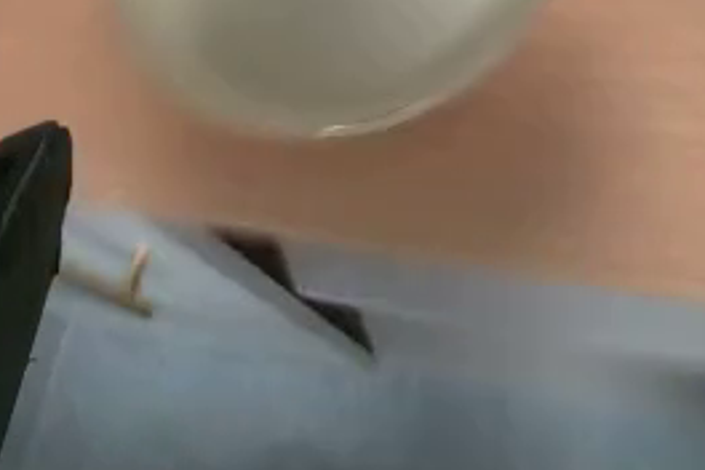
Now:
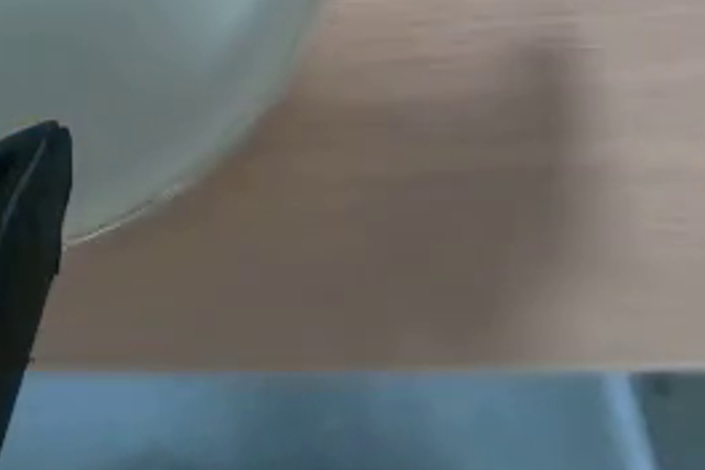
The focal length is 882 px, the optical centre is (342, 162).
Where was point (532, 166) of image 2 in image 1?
[694, 132]
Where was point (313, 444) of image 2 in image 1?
[448, 467]
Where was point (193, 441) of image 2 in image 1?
[338, 440]
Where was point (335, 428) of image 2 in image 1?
[471, 456]
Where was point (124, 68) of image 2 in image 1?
[404, 27]
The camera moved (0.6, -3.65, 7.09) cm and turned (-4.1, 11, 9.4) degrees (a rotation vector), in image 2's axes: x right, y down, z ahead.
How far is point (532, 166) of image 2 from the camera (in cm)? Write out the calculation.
Match in image 1: (694, 132)
Lens distortion: small
Without the rotation = (694, 132) rotated by (4.1, -11, -9.4) degrees = (498, 31)
Shift in y = 31 - 166 = -135 px
Pixels from centre = 31 - 162 = -131 px
Depth = (focal length * move down - pixels from centre * move ahead) / shift = (882 * (-3.65) - (-131) * 7.09) / (-135) = (-3219.3 - (-928.79)) / (-135) = -2290.51 / (-135) = 17.0 cm
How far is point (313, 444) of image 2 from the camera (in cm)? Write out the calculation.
Match in image 1: (448, 467)
Lens distortion: small
Without the rotation = (448, 467) rotated by (4.1, -11, -9.4) degrees = (320, 389)
Shift in y = 389 - 444 = -55 px
Pixels from centre = 389 - 162 = 227 px
Depth = (focal length * move down - pixels from centre * move ahead) / shift = (882 * (-3.65) - 227 * 7.09) / (-55) = (-3219.3 - 1609.43) / (-55) = -4828.73 / (-55) = 87.8 cm
